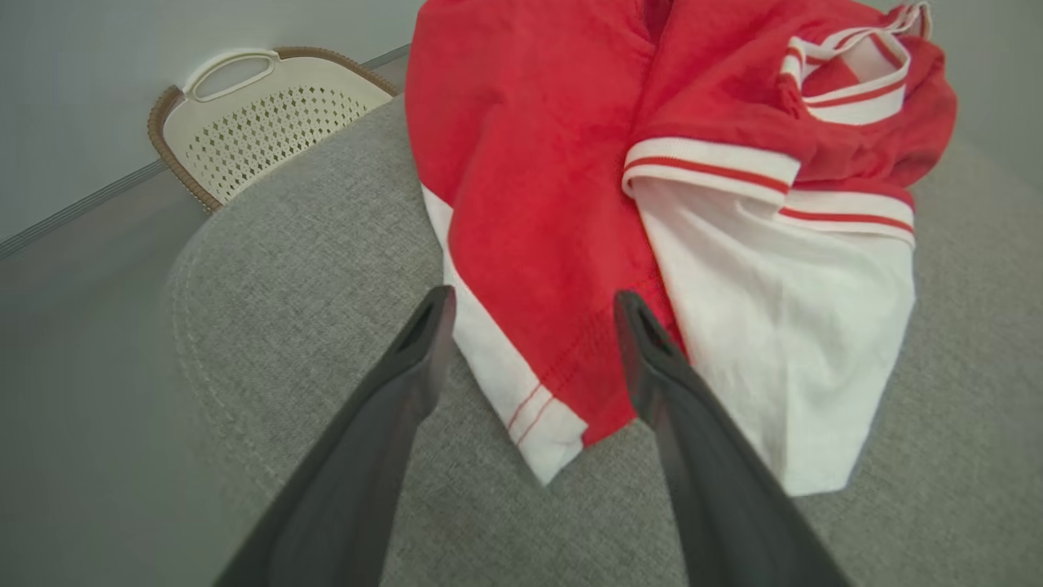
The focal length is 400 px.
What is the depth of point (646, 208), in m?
0.153
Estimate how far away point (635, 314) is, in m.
0.096
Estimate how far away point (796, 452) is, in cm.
11.6
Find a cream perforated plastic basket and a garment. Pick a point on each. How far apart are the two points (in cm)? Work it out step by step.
Cream perforated plastic basket: pixel (226, 135), depth ≈ 43.1 cm
Garment: pixel (675, 149), depth ≈ 13.9 cm
Difference in the image plane ≈ 39.9 cm
Depth difference = 43.1 - 13.9 = 29.2 cm
Straight-line distance = sqrt(difference in the image plane^2 + depth difference^2) = sqrt(39.9^2 + 29.2^2) = 49.4 cm
